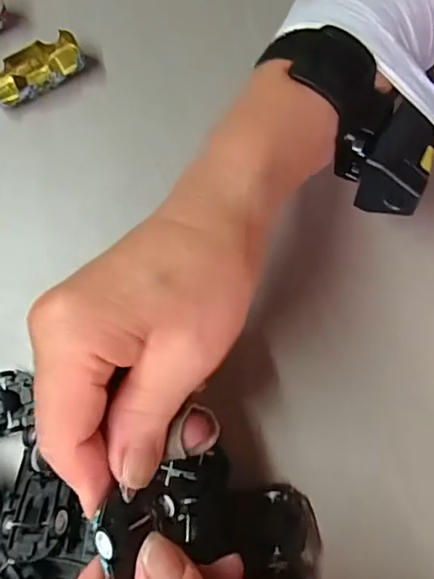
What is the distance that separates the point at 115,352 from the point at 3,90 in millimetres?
231

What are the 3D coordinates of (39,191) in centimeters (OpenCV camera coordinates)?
(-10.6, -6.0, 32.2)

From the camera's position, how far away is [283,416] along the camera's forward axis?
27.3 centimetres

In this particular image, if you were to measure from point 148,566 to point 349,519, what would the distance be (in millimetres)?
114

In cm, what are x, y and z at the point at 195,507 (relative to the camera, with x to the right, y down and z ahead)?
(-0.9, 9.6, 25.0)

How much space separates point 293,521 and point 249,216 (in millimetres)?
144

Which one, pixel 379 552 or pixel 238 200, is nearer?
pixel 238 200

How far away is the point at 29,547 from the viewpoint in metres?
0.249

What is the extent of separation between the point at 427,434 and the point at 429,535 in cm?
4.5

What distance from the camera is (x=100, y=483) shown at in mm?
194

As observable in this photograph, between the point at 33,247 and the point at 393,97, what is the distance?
215 millimetres

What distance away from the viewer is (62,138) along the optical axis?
32.6 centimetres

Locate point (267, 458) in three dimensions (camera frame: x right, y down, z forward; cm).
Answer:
(2.5, 8.1, 26.8)

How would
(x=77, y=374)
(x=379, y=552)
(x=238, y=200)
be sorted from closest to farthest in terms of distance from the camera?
(x=77, y=374) → (x=238, y=200) → (x=379, y=552)

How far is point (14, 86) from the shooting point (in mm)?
332

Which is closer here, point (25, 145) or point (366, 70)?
point (366, 70)

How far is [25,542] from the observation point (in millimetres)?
250

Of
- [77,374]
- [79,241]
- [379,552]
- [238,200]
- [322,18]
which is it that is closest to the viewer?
[77,374]

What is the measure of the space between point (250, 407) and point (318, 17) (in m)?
0.193

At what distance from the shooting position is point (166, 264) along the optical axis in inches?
7.17

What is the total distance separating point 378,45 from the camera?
0.237 m

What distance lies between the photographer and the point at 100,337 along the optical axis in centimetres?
17.7

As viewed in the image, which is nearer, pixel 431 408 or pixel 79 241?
pixel 431 408
